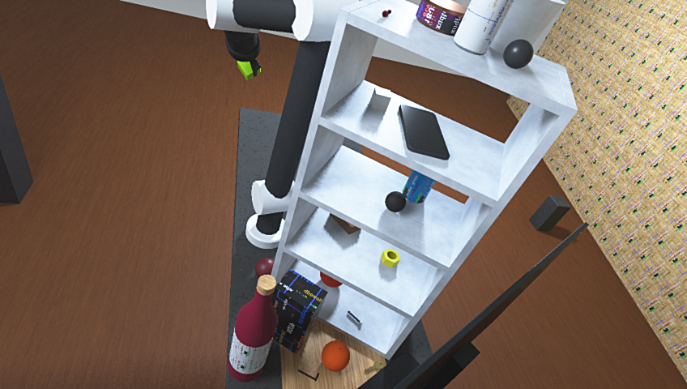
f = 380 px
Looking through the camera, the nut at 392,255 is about 36.0 in away.
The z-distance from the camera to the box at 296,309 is 30.6 in.
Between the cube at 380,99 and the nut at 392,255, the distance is 15.3 in.
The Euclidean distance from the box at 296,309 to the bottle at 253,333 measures 4.8 in.
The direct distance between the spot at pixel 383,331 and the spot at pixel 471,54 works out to 27.2 in.
